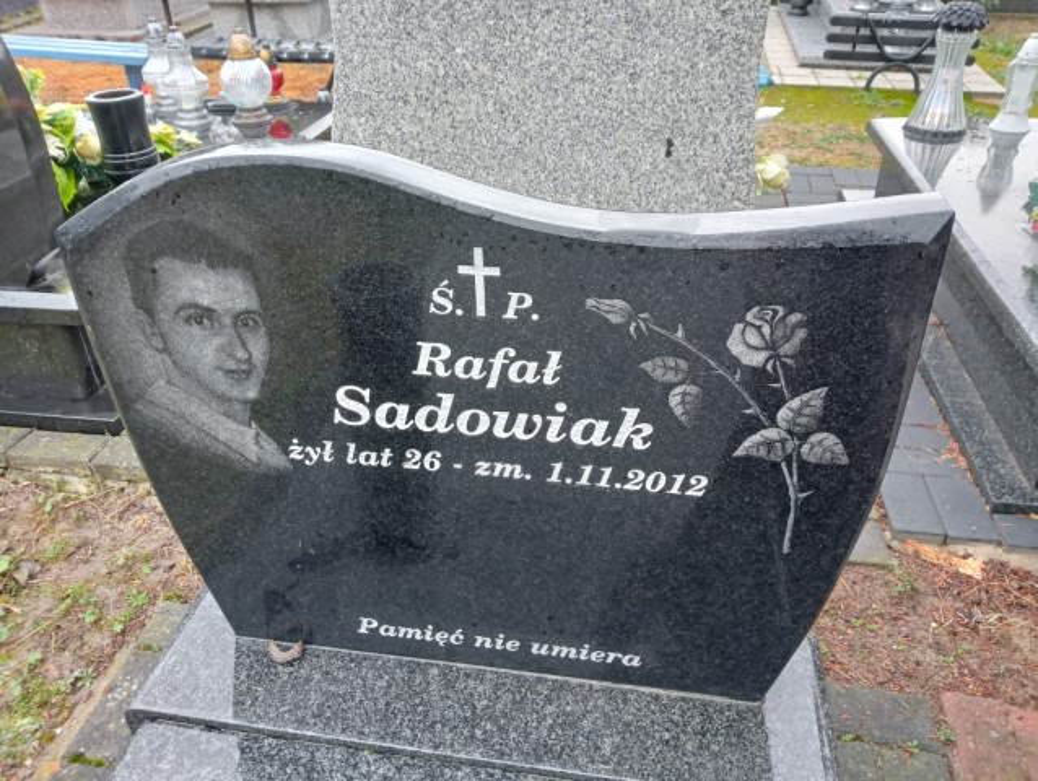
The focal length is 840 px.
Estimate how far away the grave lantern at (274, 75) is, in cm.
332.1
